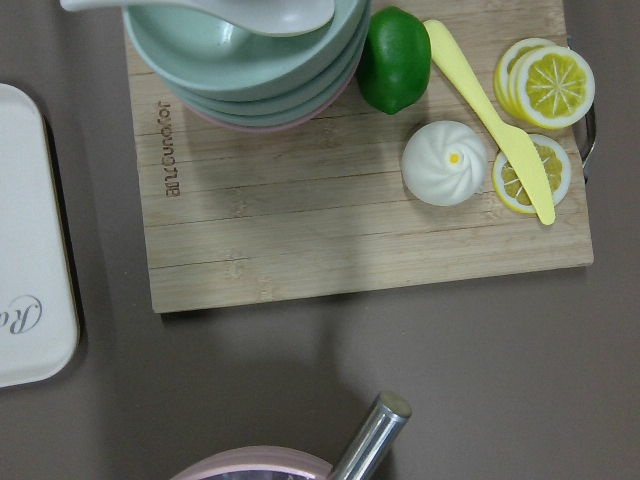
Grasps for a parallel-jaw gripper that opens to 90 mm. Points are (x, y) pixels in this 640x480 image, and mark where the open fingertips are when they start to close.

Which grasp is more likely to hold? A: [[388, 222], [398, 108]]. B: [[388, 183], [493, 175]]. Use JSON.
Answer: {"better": "B", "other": "slips"}

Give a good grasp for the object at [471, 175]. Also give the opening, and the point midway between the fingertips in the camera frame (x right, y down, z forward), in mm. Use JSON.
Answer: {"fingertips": [[413, 117], [466, 214]], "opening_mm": 80, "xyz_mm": [86, -53, 336]}

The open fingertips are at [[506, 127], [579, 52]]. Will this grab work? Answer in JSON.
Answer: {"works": true}

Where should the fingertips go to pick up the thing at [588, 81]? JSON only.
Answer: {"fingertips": [[506, 35], [572, 137]]}

